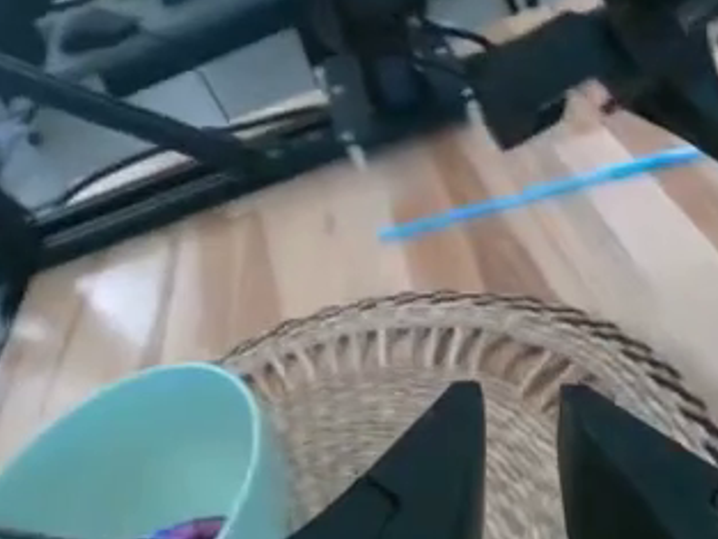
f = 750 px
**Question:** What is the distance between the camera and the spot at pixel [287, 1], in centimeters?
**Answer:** 104.8

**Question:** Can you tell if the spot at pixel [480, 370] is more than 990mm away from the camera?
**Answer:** No

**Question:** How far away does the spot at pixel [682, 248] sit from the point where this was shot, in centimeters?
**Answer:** 42.4

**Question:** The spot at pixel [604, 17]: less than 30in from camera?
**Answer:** Yes

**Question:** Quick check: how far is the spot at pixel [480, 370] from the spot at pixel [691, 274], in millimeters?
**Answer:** 134

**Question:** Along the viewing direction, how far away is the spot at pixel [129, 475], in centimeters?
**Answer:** 37.0

